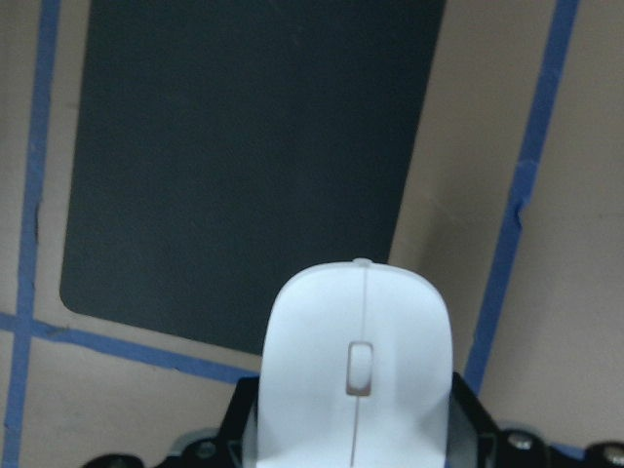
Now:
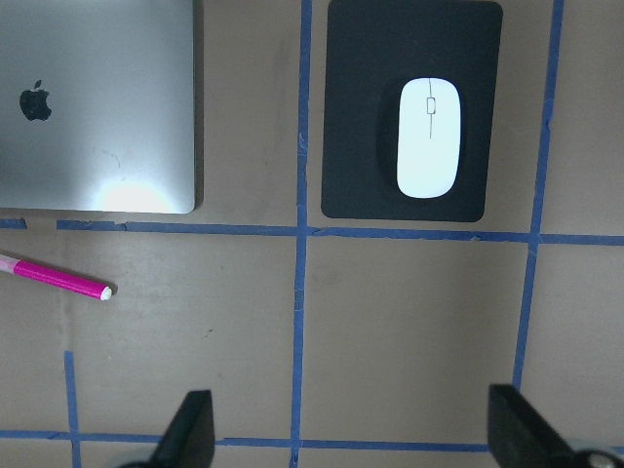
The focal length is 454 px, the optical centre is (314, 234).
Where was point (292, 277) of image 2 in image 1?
[3, 401]
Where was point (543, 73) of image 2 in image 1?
[526, 108]
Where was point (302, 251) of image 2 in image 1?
[23, 359]
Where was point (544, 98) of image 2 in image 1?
[520, 160]
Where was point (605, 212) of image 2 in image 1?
[609, 404]
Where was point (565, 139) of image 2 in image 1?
[551, 249]
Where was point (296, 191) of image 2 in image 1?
[20, 250]
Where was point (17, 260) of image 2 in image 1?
out of view
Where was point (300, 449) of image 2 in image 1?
out of view
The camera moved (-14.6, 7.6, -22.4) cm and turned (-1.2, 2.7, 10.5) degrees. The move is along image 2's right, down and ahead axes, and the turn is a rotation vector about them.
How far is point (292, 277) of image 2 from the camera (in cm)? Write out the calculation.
Same point in image 1: (3, 401)
Lens distortion: small
Corrected for the turn = (3, 401) rotated by (1.2, -2.7, -10.5) degrees = (10, 452)
Shift in x = 10 − 292 = -282 px
Pixels from centre = 10 − 314 = -304 px
Depth = (focal length × move right − pixels from centre × move ahead) ÷ shift = (454 × (-14.6) − (-304) × (-22.4)) ÷ (-282) = (-6628.4 − 6809.6) ÷ (-282) = -13438 ÷ (-282) = 47.7 cm
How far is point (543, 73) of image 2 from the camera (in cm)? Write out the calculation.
Same point in image 1: (526, 108)
Lens distortion: small
Corrected for the turn = (526, 108) rotated by (1.2, -2.7, -10.5) degrees = (475, 66)
Shift in x = 475 − 543 = -68 px
Pixels from centre = 475 − 314 = 161 px
Depth = (focal length × move right − pixels from centre × move ahead) ÷ shift = (454 × (-14.6) − 161 × (-22.4)) ÷ (-68) = (-6628.4 − (-3606.4)) ÷ (-68) = -3022 ÷ (-68) = 44.4 cm
